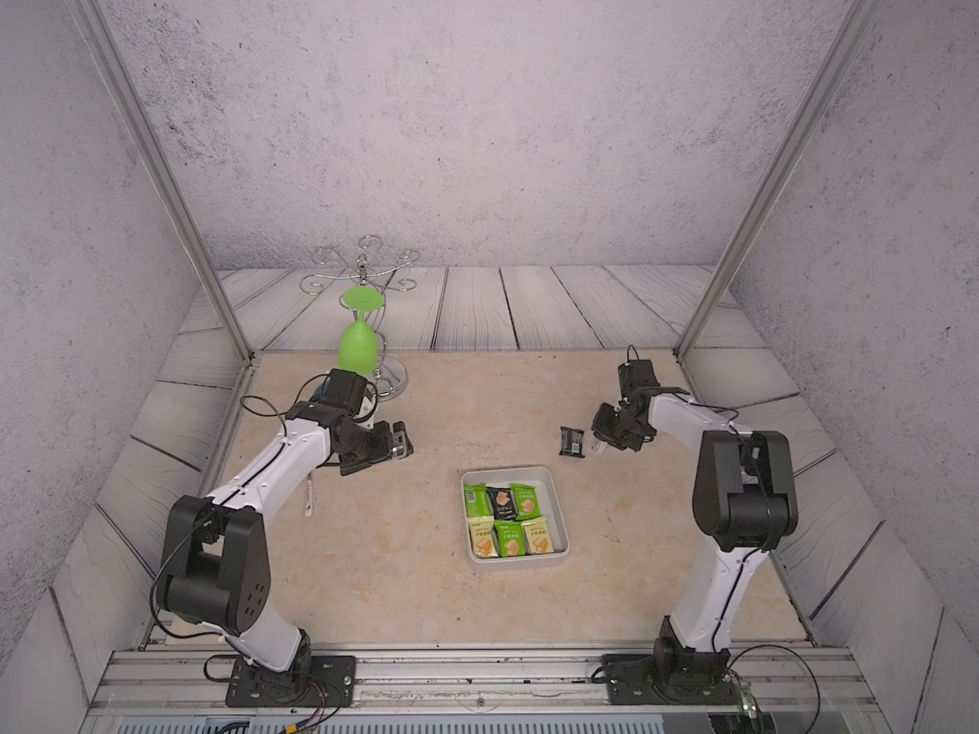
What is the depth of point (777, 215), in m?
0.926
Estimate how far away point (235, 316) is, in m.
1.181
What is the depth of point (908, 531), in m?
0.677
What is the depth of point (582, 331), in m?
1.238
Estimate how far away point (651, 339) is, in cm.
125.1
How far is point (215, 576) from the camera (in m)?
0.464
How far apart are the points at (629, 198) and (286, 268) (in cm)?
77.2
